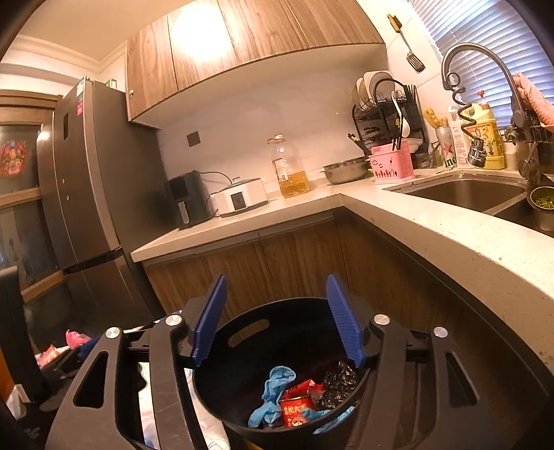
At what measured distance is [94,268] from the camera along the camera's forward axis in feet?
2.535

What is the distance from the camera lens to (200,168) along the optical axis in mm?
1322

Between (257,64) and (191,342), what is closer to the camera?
(191,342)

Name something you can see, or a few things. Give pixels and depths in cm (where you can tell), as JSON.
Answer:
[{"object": "pink crumpled bag", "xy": [74, 338]}, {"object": "black round trash bin", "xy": [221, 405]}, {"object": "dark fridge", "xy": [86, 180]}, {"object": "red wrapper", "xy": [294, 410], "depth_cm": 24.9}, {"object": "sink", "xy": [467, 190]}, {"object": "white countertop", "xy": [398, 215], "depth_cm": 30.3}]

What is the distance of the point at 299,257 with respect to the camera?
82.6cm

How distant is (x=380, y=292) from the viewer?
0.582m

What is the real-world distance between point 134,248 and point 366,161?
1285 millimetres

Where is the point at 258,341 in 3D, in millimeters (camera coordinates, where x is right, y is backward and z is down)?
(-29, -329, 197)

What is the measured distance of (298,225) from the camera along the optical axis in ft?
2.623

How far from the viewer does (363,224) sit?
2.114 ft

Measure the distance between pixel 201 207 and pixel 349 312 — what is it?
1189 millimetres

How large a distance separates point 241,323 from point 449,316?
1.061 ft

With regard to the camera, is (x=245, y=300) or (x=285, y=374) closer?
(x=285, y=374)

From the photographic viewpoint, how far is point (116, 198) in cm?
83.4

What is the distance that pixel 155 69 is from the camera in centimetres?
85.0

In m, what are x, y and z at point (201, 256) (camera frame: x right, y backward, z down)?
(-0.311, -0.856, 0.126)

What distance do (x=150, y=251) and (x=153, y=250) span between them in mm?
24

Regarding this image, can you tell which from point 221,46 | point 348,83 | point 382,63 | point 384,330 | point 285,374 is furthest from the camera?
point 348,83
